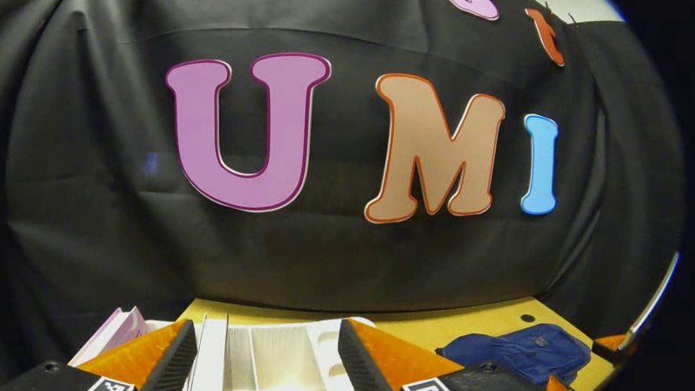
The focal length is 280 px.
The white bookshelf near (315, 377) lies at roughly 29 centimeters from the camera.
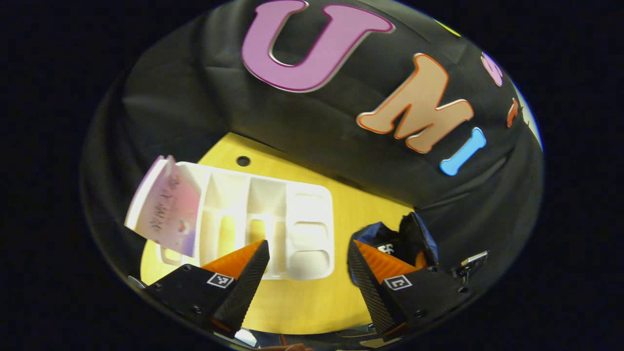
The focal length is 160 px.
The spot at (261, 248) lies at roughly 12 centimeters from the camera.
